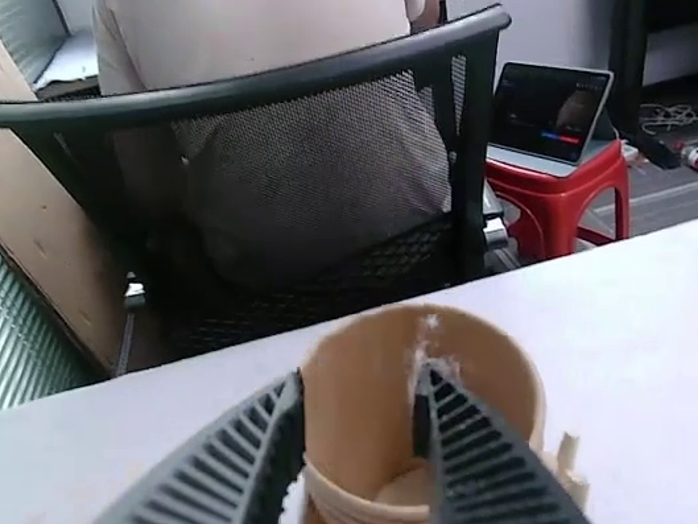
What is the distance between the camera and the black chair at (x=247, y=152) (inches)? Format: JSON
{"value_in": 25.4}

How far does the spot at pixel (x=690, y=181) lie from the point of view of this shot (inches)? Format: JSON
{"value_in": 72.6}

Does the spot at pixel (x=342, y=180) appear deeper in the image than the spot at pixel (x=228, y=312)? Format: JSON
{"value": false}

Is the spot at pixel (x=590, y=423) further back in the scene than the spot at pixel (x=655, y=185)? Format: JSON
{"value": false}

